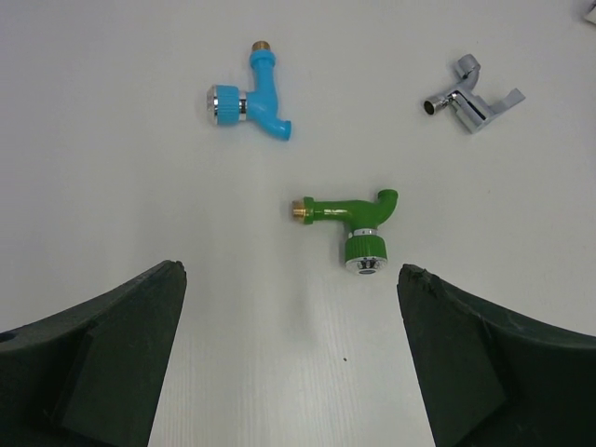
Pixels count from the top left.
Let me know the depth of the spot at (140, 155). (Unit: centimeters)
36.4 cm.
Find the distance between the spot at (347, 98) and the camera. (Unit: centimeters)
39.5 cm.
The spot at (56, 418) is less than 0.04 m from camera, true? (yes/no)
No.
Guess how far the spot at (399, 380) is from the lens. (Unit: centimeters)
33.4 cm.
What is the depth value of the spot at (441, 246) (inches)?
14.4 in.
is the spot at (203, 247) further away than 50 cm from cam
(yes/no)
No.
